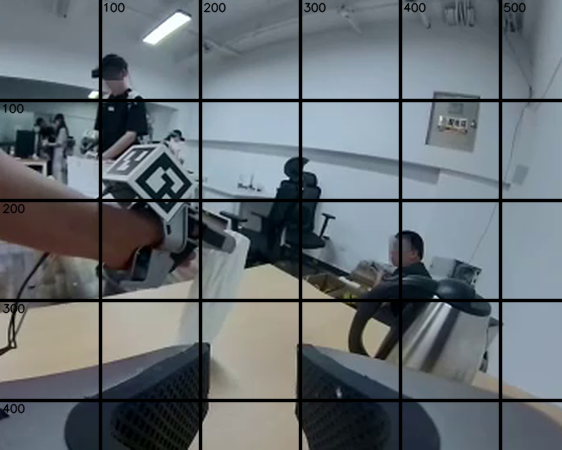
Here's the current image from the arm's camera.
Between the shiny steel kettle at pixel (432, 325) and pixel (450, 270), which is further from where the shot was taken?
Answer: pixel (450, 270)
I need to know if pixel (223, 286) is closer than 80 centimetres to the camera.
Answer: yes
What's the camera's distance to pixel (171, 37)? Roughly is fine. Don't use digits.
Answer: three hundred fifty-four centimetres
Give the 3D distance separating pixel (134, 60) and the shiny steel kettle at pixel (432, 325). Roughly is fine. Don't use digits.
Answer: five hundred sixty centimetres
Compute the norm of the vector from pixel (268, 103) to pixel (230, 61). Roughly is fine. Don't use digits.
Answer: one hundred forty-seven centimetres
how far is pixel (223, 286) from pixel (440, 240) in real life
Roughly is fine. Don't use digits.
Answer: two hundred forty-four centimetres
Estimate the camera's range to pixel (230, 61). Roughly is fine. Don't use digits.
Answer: three hundred eighty-nine centimetres
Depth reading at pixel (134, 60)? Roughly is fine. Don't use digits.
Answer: three hundred sixty-four centimetres
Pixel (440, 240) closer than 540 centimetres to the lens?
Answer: yes
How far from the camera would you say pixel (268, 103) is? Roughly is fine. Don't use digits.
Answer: three hundred forty centimetres
